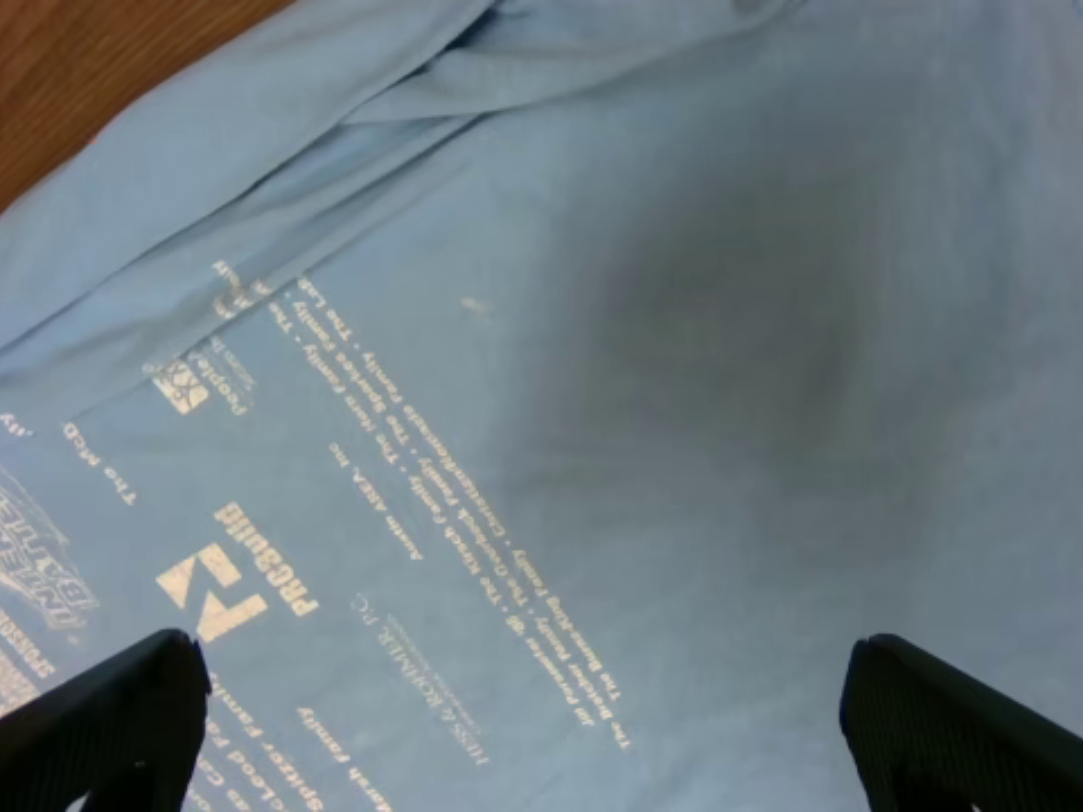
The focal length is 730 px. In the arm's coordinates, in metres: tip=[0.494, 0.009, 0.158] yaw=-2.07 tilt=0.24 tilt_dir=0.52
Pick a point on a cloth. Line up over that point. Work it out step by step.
Cloth: at (567, 352)
Where the gripper would land: (627, 366)
Offset right in the picture ≈ -0.020 m
Offset up in the picture ≈ 0.004 m
Picture right, in the arm's axes = (cos(yaw), sin(yaw)) = (cos(-2.07), sin(-2.07)) = (-0.479, -0.878)
Picture up, in the arm's axes = (-sin(yaw), cos(yaw)) = (0.878, -0.479)
Move = offset right × picture right + offset up × picture up = -0.020 × (-0.479, -0.878) + 0.004 × (0.878, -0.479) = (0.013, 0.016) m
New position = tip + move = (0.494, 0.009) + (0.013, 0.016) = (0.507, 0.025) m
Distance to move = √(0.013² + 0.016²) = 0.021 m
Lined up before the move (within 0.02 m)? 0.021 ≥ 0.02, so no
